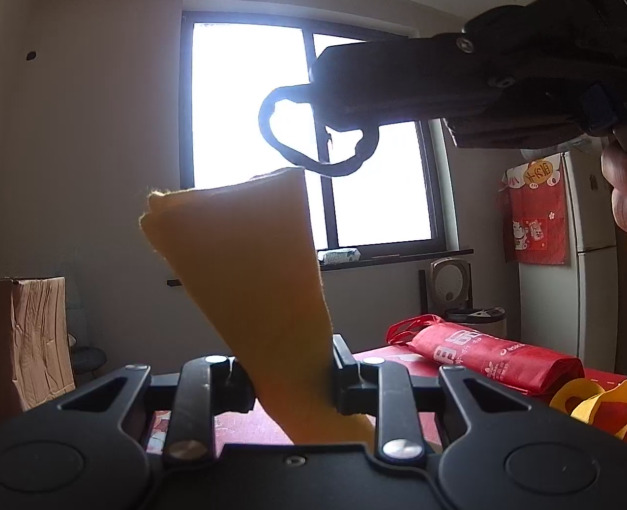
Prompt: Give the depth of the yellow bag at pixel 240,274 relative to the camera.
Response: 0.1 m.

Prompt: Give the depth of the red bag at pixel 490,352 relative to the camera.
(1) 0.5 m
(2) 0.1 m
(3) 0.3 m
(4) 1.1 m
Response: (1) 0.5 m

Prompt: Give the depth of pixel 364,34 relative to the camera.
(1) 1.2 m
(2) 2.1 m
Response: (2) 2.1 m

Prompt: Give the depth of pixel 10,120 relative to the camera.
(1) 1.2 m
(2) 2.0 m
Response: (1) 1.2 m

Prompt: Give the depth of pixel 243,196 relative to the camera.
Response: 0.1 m.

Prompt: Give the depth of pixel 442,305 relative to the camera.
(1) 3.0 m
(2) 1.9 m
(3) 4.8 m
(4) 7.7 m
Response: (2) 1.9 m

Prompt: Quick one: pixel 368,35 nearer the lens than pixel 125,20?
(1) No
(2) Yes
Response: (1) No

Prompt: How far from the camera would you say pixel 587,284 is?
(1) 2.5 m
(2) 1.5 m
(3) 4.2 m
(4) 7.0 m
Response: (2) 1.5 m

